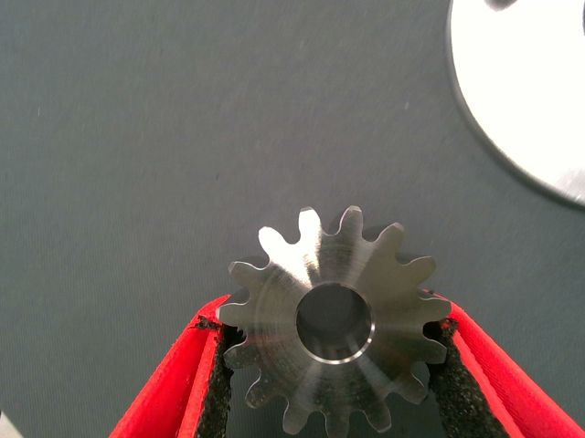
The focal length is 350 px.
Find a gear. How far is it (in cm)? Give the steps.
Location: (345, 376)
Endpoints: (234, 326), (443, 318)
Size in pixels = √((443 - 234)² + (326 - 318)²) = 209 px
Real size ≈ 4.4 cm
Depth = focal length · real size / size in pixels = 350 · 4.4 / 209 = 7.4 cm
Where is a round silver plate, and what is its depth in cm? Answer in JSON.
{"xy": [516, 50], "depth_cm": 12.5}
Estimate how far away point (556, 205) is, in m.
0.13
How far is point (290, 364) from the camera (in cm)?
7.2
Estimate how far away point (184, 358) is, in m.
0.07
